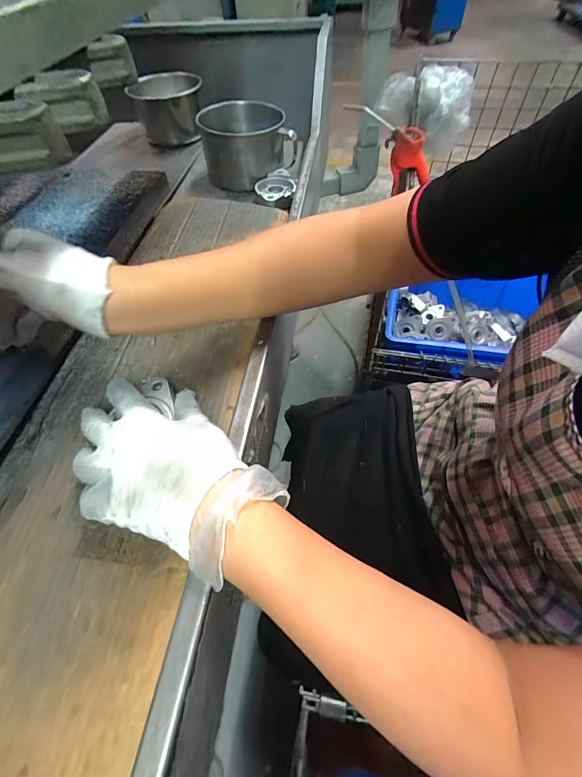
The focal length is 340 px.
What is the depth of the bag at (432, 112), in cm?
89.1
